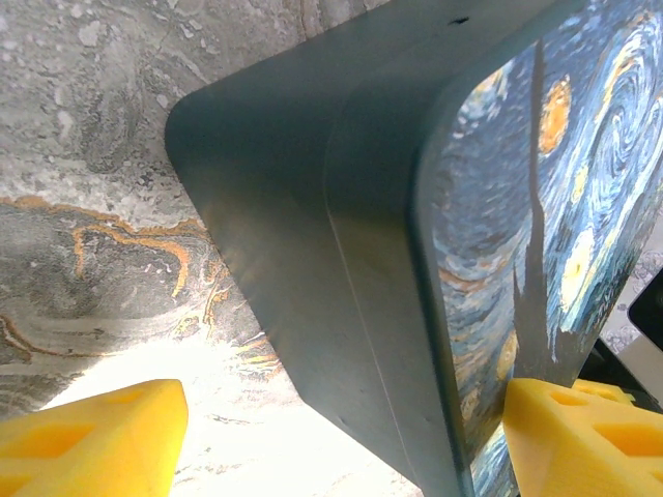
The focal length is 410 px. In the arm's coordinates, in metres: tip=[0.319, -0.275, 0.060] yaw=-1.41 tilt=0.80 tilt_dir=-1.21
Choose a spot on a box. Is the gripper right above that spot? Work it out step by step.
Box: at (342, 259)
Spot straight below the gripper: (342, 401)
Error right in the picture ≈ -0.012 m
Error up in the picture ≈ 0.040 m
Picture right, in the arm's axes = (cos(yaw), sin(yaw)) = (cos(-1.41), sin(-1.41)) = (0.160, -0.987)
Picture up, in the arm's axes = (-sin(yaw), cos(yaw)) = (0.987, 0.160)
Move = error right × picture right + error up × picture up = -0.012 × (0.160, -0.987) + 0.040 × (0.987, 0.160) = (0.038, 0.018) m
New position = tip + move = (0.319, -0.275) + (0.038, 0.018) = (0.357, -0.257) m
Length of the move = √(0.038² + 0.018²) = 0.042 m
Lined up (within 0.02 m)? 0.042 ≥ 0.02, so no
